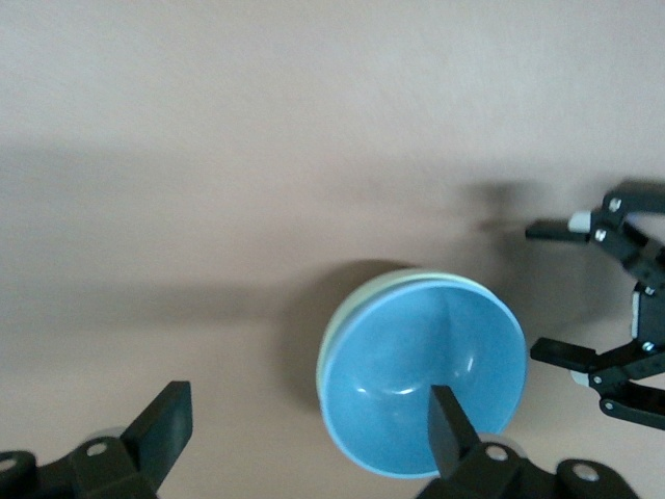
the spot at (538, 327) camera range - 0.321 m
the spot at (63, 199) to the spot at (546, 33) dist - 0.318 m
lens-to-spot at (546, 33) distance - 0.254 m
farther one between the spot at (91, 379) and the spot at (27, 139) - the spot at (91, 379)
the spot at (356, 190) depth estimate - 0.268 m
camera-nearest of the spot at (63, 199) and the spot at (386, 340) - the spot at (63, 199)
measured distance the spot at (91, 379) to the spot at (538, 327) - 0.339 m
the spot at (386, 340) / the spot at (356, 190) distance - 0.110 m
